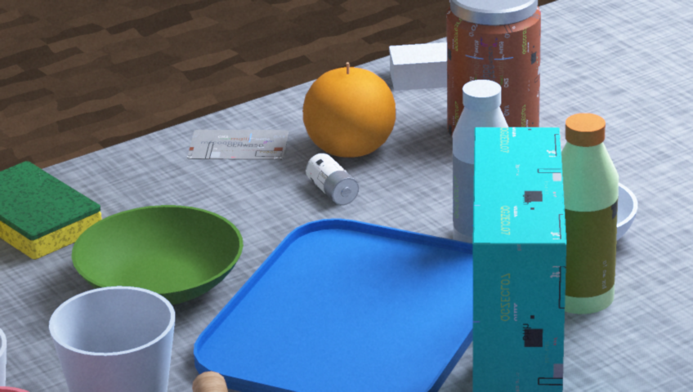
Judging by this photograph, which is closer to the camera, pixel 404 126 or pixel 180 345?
pixel 180 345

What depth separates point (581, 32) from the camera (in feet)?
6.900

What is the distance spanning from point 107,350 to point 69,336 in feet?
0.123

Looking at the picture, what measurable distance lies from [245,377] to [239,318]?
0.265ft

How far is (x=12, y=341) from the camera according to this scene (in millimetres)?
1658

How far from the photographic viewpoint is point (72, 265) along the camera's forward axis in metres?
1.753

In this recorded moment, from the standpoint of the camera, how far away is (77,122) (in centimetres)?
373.0

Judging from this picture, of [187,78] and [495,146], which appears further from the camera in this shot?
[187,78]

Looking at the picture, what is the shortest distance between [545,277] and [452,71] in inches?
20.40

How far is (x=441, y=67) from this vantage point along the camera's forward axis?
1998 mm

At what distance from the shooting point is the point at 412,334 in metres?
1.645

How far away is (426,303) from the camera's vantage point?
168.2 cm

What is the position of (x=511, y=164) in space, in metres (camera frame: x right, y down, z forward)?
(0.113, -0.021, 1.465)

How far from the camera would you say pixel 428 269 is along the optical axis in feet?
5.660

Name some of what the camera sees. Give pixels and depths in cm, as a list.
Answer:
- sponge (42, 211): 178.2 cm
- tray (346, 314): 167.2 cm

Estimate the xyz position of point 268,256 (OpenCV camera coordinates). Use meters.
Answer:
(-0.063, 0.049, 1.733)

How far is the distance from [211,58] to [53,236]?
7.173 ft
